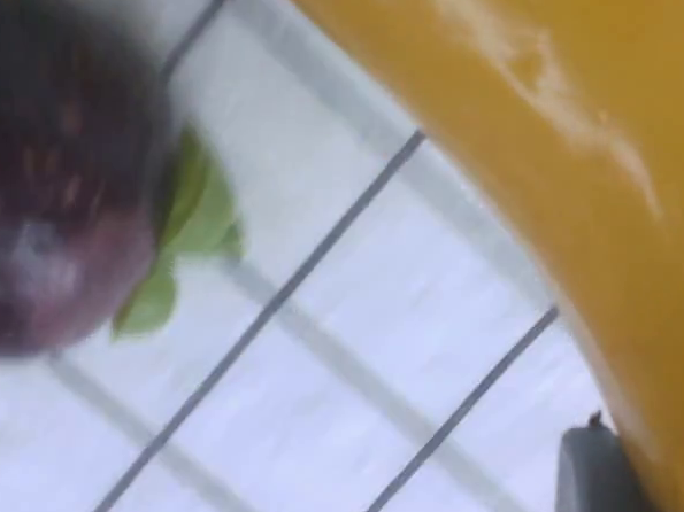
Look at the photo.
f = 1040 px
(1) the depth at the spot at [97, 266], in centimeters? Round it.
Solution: 18 centimeters
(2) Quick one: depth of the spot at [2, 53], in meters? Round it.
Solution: 0.17 meters
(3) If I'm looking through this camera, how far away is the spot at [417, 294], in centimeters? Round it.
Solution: 23 centimeters
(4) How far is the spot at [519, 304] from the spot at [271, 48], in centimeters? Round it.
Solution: 8 centimeters
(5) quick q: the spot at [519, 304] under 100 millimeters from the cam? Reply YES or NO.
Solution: NO
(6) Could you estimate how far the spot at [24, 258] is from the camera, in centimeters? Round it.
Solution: 17 centimeters
